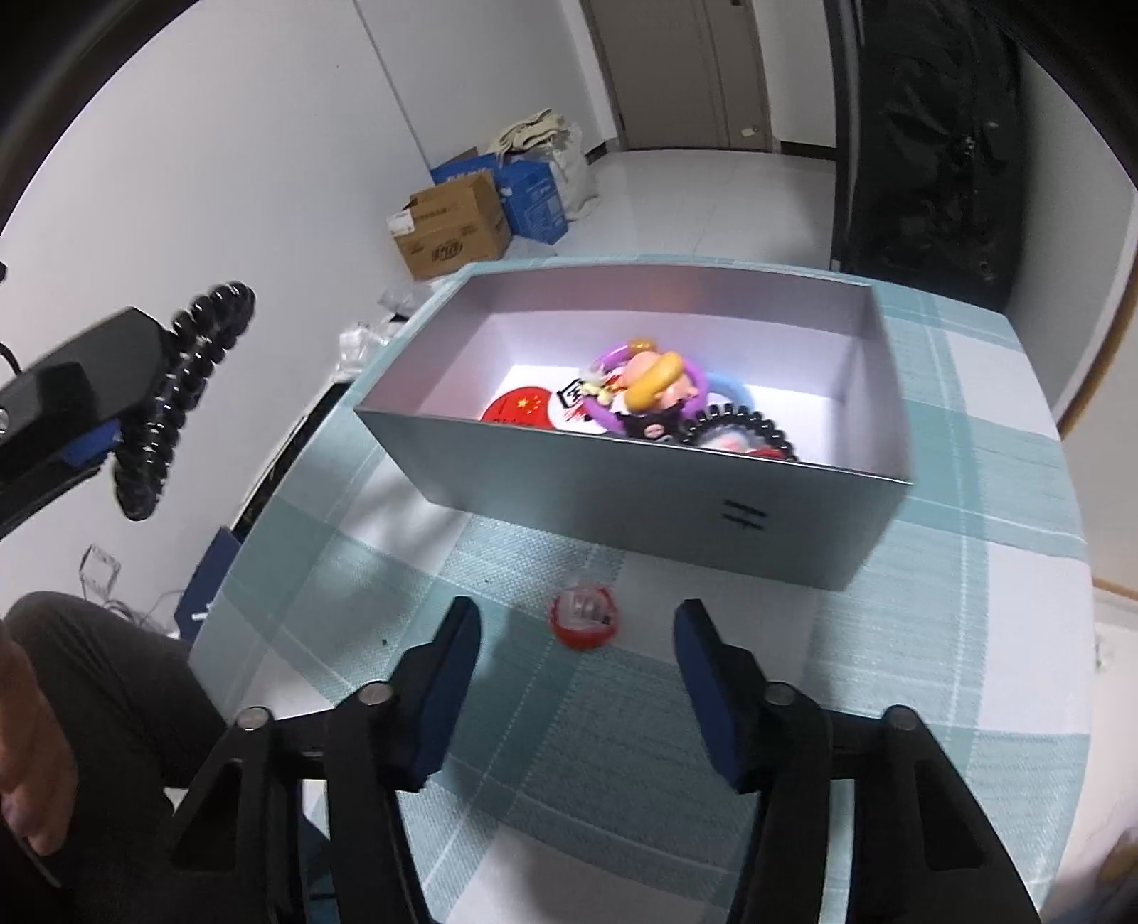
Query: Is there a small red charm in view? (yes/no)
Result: Yes
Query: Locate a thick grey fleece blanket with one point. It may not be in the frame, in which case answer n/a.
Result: n/a
